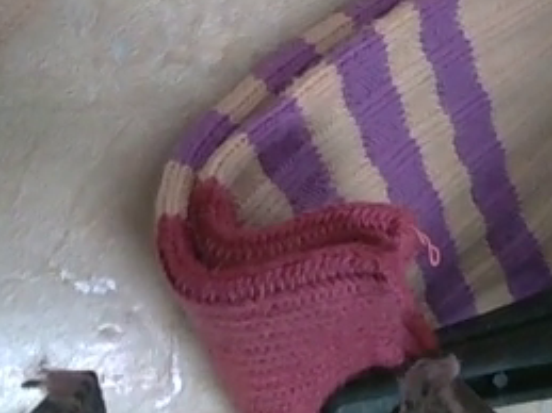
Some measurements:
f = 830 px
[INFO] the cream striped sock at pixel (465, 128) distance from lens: 169 mm
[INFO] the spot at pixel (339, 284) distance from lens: 129 mm
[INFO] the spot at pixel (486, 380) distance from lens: 149 mm
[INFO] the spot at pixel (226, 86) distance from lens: 141 mm
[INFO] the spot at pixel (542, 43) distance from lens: 178 mm
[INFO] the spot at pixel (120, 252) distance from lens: 135 mm
